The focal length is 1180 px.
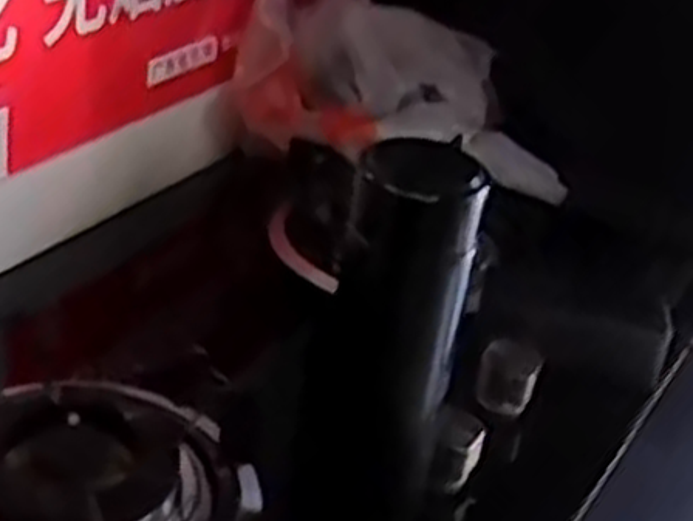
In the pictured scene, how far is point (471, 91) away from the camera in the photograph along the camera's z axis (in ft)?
3.765

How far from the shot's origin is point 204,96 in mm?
1034

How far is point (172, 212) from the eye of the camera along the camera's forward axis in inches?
41.09

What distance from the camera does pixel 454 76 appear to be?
3.683ft

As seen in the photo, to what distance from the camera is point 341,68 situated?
1.075 meters

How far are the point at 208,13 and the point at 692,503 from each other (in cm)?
57.1

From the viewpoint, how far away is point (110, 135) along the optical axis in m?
0.950

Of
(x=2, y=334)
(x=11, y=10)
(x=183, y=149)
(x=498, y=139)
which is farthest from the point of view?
(x=498, y=139)

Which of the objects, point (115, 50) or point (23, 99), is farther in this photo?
point (115, 50)

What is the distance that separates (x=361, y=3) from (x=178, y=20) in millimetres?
201

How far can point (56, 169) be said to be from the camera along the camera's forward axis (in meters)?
0.896

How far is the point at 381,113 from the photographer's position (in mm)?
1094

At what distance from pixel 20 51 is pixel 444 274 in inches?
15.51

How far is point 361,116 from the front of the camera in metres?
1.067

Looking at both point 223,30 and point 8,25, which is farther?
point 223,30

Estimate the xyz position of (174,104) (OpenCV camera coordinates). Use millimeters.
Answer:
(-149, -135, 1013)

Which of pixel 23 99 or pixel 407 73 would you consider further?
pixel 407 73

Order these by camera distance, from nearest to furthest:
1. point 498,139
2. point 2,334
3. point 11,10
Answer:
point 11,10
point 2,334
point 498,139

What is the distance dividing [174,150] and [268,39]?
5.49 inches

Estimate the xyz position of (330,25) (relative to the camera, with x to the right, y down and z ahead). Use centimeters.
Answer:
(-1.5, -21.9, 109.4)

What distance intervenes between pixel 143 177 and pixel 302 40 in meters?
0.204

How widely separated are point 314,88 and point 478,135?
167mm

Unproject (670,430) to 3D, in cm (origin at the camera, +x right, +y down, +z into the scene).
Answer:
(21.5, 11.3, 79.8)
